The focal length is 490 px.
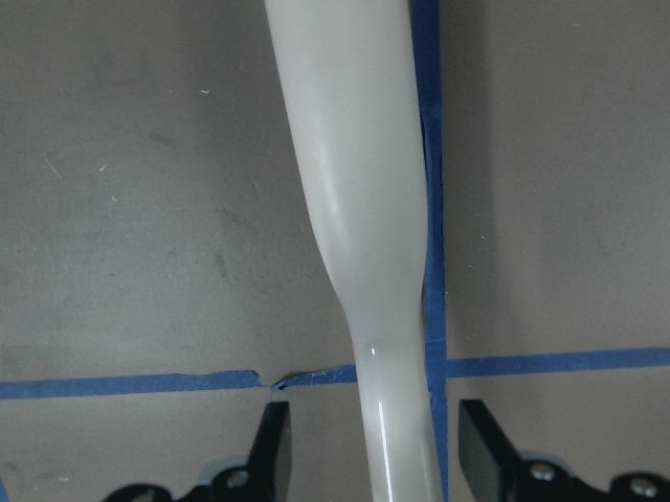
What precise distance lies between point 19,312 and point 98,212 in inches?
2.63

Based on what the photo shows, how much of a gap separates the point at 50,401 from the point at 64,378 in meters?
0.017

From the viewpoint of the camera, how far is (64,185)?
0.676 ft

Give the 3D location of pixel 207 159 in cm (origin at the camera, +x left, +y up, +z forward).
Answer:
(5.3, 3.8, 20.0)

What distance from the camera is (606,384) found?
227 millimetres

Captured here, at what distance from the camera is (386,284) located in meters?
0.160

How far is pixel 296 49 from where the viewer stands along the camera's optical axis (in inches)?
5.66

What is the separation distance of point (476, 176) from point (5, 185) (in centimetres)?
19.8

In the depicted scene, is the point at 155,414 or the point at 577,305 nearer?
the point at 577,305

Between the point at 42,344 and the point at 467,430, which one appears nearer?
the point at 467,430

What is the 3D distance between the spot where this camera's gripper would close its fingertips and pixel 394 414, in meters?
0.009

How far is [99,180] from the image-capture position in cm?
20.5

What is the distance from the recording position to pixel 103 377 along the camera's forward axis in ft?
0.776

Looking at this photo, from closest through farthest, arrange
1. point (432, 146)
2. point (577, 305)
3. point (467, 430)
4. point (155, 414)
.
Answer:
point (467, 430)
point (432, 146)
point (577, 305)
point (155, 414)

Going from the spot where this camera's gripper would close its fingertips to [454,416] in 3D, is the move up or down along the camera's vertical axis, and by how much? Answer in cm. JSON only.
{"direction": "down", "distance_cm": 2.2}

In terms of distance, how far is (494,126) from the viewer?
18.9 cm

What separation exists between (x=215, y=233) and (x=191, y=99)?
0.056 meters

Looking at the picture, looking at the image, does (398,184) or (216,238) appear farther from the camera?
(216,238)

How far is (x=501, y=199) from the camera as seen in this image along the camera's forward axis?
199 mm

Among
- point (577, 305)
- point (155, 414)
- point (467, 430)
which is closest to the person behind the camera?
point (467, 430)

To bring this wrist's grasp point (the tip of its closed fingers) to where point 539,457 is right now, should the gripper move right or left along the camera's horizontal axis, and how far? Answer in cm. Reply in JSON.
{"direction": "right", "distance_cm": 3.7}

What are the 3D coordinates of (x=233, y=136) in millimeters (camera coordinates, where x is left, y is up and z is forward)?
(41, 47, 197)

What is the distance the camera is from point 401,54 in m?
0.142

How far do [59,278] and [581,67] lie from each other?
0.236m

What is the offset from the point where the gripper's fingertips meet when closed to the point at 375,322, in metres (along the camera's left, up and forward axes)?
(-0.001, 0.034, 0.003)

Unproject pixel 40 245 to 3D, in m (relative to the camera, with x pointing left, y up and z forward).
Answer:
(0.132, 0.003, 0.215)
